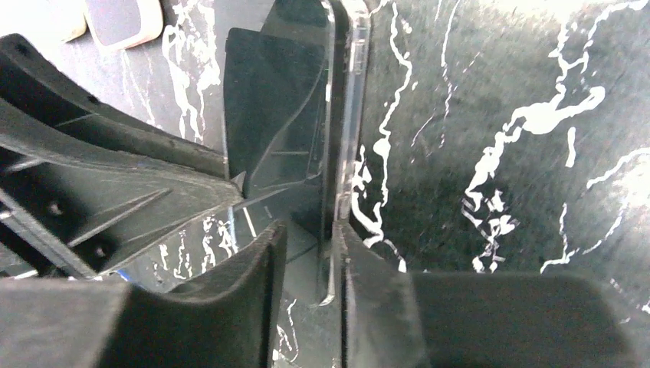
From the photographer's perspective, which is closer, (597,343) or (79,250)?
(597,343)

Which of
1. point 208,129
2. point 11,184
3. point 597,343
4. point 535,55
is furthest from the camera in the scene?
point 208,129

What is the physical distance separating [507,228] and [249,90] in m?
0.13

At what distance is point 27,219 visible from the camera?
13.3 centimetres

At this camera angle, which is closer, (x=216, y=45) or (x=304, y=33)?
(x=304, y=33)

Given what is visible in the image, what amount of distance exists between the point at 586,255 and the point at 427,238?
0.175 feet

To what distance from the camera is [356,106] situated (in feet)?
0.44

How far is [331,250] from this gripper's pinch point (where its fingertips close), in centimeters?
2.5

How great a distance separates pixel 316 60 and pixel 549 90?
0.266 ft

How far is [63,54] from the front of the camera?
294 mm

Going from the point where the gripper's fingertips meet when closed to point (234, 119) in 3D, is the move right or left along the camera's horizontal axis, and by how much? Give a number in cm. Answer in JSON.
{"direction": "left", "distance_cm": 4.0}

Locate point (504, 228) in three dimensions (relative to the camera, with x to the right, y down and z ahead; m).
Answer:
(0.064, 0.015, 0.119)

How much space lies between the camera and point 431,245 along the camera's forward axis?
139 mm

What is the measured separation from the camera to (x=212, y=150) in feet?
0.62

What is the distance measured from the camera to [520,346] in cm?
3.0

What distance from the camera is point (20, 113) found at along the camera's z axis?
128mm

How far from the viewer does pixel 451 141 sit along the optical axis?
120 mm

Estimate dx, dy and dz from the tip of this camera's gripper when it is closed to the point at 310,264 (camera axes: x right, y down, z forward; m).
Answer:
(0.000, 0.023, 0.028)

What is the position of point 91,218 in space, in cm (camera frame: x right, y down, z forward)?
(-10.9, 1.4, 15.3)

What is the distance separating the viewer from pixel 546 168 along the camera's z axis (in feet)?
0.34

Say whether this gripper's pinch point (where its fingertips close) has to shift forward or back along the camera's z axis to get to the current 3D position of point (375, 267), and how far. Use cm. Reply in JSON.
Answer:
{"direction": "back", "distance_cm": 6.0}

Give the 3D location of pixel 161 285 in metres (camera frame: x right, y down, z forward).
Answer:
(-0.174, 0.104, 0.350)

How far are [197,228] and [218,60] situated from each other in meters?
0.13

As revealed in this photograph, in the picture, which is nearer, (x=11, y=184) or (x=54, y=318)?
(x=54, y=318)

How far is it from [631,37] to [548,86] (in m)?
0.02

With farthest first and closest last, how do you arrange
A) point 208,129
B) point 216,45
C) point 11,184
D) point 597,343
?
point 208,129 > point 216,45 > point 11,184 > point 597,343

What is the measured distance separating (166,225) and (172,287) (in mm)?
106
